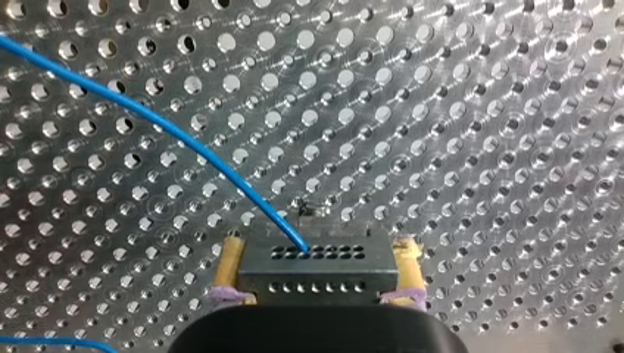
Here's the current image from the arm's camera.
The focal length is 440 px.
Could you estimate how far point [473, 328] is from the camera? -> The distance between the lens and point [473, 328] is 31.3 centimeters.
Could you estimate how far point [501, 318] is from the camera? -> The distance between the lens and point [501, 318] is 31.3 centimeters.
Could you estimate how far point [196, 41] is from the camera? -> The distance between the lens and point [196, 41] is 23.4 centimeters.
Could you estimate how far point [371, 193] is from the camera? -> The distance between the lens and point [371, 193] is 27.3 centimeters.
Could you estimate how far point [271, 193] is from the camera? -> The distance between the lens and point [271, 193] is 26.9 centimeters.
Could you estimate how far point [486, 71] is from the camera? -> The distance between the lens and point [486, 71] is 24.5 centimeters.
